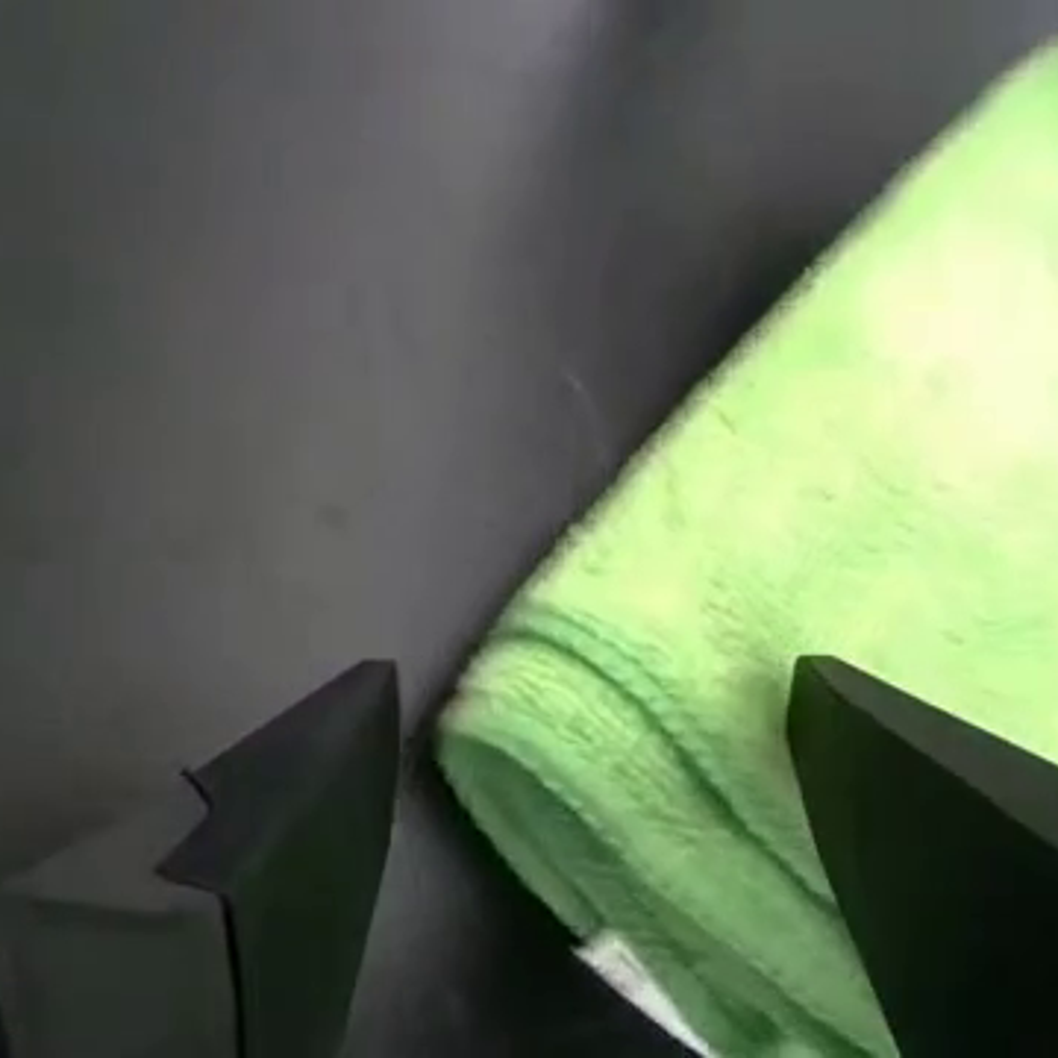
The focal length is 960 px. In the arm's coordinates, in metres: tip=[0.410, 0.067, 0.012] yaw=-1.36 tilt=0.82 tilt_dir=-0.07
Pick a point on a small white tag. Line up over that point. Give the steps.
Small white tag: at (603, 953)
Where the gripper would land: (593, 695)
Error right in the image: about 0.007 m
Error up in the image: about -0.026 m
Image right, in the arm's axes = (cos(yaw), sin(yaw)) = (cos(-1.36), sin(-1.36)) = (0.209, -0.978)
Image up, in the arm's axes = (-sin(yaw), cos(yaw)) = (0.978, 0.209)
Move = error right * image right + error up * image up = 0.007 * (0.209, -0.978) + (-0.026) * (0.978, 0.209) = (-0.024, -0.012) m
Target = tip + move = (0.410, 0.067) + (-0.024, -0.012) = (0.386, 0.055) m
Length of the move = sqrt((-0.024)^2 + (-0.012)^2) = 0.027 m
Lined up already (within 0.02 m)? 0.027 >= 0.02, so no
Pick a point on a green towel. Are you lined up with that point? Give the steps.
Green towel: at (944, 498)
Where the gripper would land: (593, 695)
Error right in the image: about 0.048 m
Error up in the image: about 0.029 m
Image right, in the arm's axes = (cos(yaw), sin(yaw)) = (cos(-1.36), sin(-1.36)) = (0.209, -0.978)
Image up, in the arm's axes = (-sin(yaw), cos(yaw)) = (0.978, 0.209)
Move = error right * image right + error up * image up = 0.048 * (0.209, -0.978) + 0.029 * (0.978, 0.209) = (0.038, -0.041) m
Target = tip + move = (0.410, 0.067) + (0.038, -0.041) = (0.448, 0.026) m
Length of the move = sqrt(0.038^2 + (-0.041)^2) = 0.056 m
Lined up (within 0.02 m)? 0.056 >= 0.02, so no
